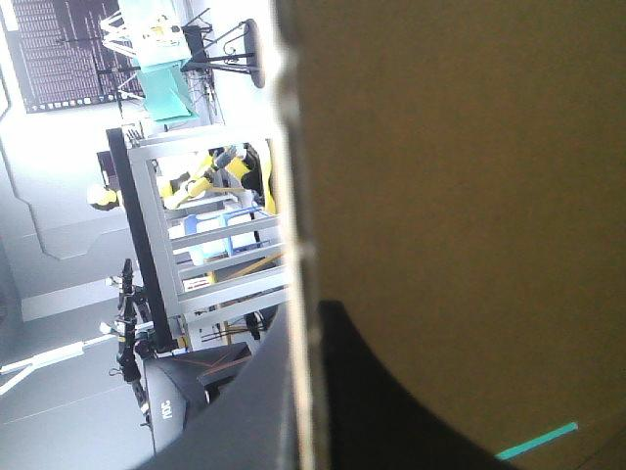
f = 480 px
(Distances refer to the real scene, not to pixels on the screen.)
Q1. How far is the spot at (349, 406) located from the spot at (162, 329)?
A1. 6.2 feet

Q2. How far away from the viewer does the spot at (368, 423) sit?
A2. 0.2 feet

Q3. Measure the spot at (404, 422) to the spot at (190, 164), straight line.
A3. 11.1 feet

